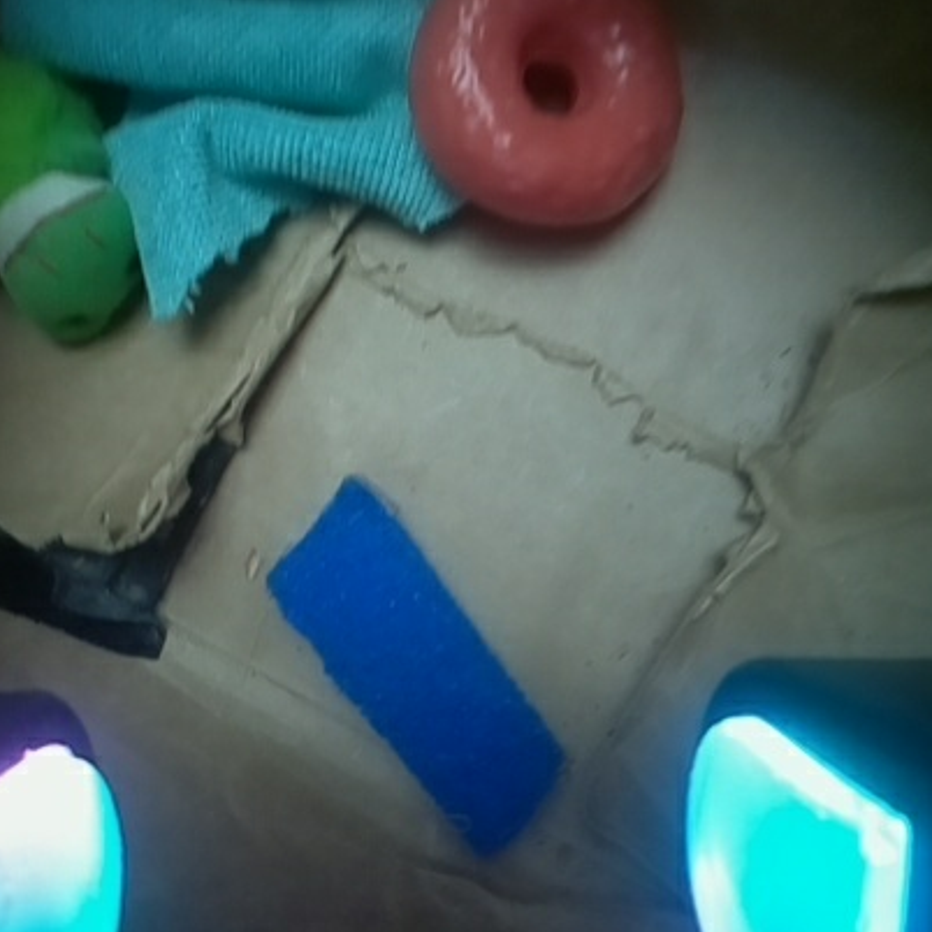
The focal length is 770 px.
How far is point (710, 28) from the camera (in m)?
0.16
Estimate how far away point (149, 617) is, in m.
0.18
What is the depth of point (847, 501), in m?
0.15
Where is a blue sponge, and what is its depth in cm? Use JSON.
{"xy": [360, 592], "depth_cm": 15.6}
